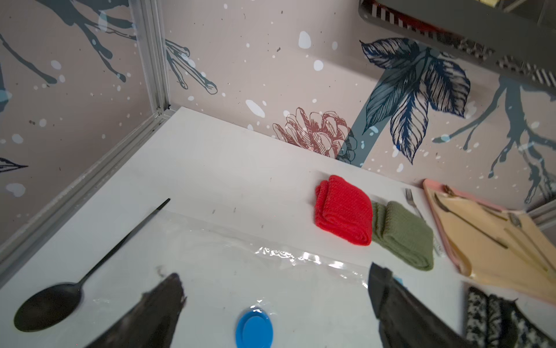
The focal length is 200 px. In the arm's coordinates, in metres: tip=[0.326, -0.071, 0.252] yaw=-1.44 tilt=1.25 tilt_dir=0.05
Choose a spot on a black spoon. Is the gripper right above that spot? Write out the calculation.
Black spoon: at (48, 303)
Spot straight below the gripper: (231, 340)
Error right in the picture ≈ -0.224 m
Error up in the picture ≈ 0.027 m
Picture right, in the arm's axes = (cos(yaw), sin(yaw)) = (cos(-1.44), sin(-1.44)) = (0.130, -0.991)
Picture up, in the arm's axes = (-sin(yaw), cos(yaw)) = (0.991, 0.130)
Move = error right × picture right + error up × picture up = -0.224 × (0.130, -0.991) + 0.027 × (0.991, 0.130) = (-0.002, 0.225) m
Target = tip + move = (0.326, -0.071) + (-0.002, 0.225) = (0.324, 0.154) m
Distance to move = √((-0.002)² + 0.225²) = 0.225 m
Lined up (within 0.02 m)? 0.225 ≥ 0.02, so no
